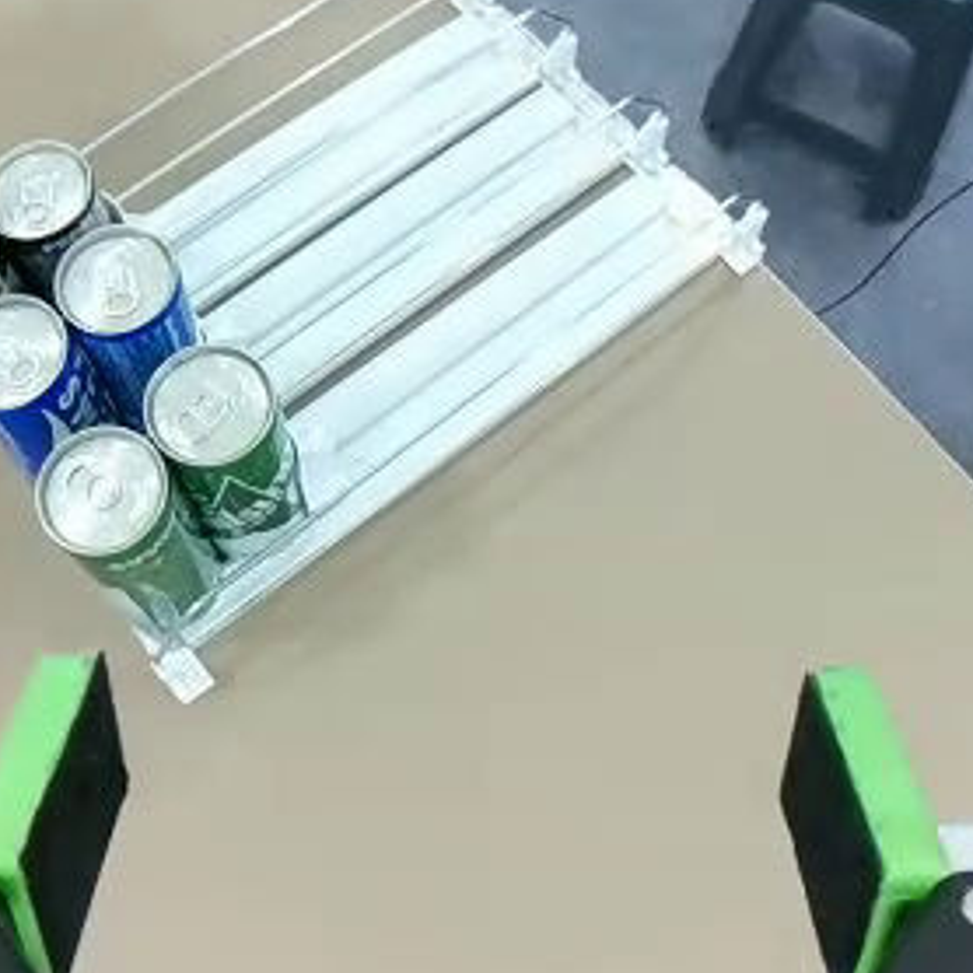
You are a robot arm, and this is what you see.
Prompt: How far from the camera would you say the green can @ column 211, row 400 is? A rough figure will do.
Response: 48cm.

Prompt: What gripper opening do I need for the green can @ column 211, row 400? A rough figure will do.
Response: 5cm.

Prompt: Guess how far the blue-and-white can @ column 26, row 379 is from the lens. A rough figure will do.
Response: 49cm.

